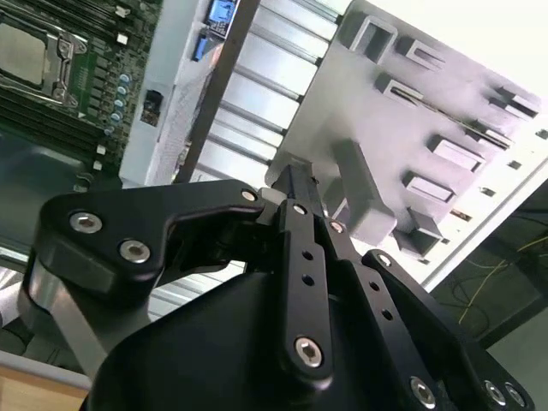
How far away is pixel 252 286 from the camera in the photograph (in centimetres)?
8.7

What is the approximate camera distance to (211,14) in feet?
0.604

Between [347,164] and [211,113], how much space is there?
0.474ft

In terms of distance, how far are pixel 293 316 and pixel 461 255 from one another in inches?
17.74

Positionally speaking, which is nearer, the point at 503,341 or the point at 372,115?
the point at 372,115

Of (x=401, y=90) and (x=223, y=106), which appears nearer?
(x=401, y=90)

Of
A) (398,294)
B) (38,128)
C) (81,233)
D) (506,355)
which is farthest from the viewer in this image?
(506,355)

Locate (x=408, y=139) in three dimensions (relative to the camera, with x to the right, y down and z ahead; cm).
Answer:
(14.3, -6.6, 35.7)

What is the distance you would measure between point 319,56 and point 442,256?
304 mm

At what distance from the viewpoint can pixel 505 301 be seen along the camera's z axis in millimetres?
1627

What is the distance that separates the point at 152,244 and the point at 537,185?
0.455m

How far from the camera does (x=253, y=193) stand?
0.398 feet

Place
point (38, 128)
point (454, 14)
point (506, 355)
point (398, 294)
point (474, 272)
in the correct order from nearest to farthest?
point (398, 294)
point (454, 14)
point (38, 128)
point (474, 272)
point (506, 355)

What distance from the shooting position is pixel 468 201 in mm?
402

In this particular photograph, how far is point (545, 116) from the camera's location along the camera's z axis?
1.138 ft

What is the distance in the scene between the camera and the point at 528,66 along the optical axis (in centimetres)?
32.1

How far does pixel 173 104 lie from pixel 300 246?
133 mm

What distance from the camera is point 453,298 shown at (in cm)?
162.0

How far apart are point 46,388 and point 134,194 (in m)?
1.088

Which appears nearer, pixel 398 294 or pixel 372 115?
pixel 398 294

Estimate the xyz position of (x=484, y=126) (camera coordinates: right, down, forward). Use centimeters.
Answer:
(21.6, -7.8, 34.2)

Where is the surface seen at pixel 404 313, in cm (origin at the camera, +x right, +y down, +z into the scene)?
(4.2, 3.5, 10.8)

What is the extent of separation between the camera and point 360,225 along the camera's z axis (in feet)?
0.817
